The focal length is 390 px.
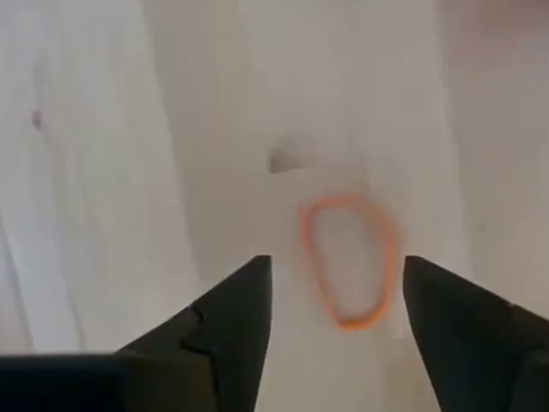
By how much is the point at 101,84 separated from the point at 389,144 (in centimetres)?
14.7

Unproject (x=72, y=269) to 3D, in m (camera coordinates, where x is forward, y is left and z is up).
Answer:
(0.212, 0.105, -0.033)

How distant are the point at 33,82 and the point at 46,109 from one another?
0.57 inches

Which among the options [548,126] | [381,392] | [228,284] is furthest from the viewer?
[381,392]

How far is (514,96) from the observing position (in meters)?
0.187

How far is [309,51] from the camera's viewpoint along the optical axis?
192mm

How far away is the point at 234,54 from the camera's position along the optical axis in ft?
0.637

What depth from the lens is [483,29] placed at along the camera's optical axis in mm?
184

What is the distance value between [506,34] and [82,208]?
0.232 metres

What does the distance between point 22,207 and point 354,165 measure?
0.565 ft

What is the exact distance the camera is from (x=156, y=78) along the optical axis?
0.198 metres

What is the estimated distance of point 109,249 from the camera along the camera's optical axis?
0.688ft

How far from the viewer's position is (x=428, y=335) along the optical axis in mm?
88

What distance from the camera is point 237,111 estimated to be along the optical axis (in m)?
0.197

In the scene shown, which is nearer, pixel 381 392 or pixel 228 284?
pixel 228 284

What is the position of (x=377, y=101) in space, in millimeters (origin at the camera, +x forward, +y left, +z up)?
(192, -52, 52)

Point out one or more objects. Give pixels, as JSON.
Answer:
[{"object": "orange rubber band", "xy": [346, 260]}]
